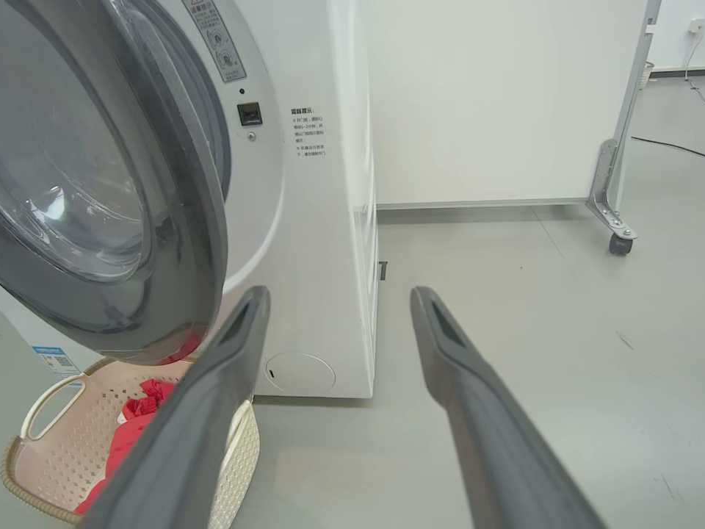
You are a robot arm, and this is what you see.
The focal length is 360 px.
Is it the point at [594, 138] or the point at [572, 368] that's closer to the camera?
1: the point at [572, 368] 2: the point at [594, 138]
1
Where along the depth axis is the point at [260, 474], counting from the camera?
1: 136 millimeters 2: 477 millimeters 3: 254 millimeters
2
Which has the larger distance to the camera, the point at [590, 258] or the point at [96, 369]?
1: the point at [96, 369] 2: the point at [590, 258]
2
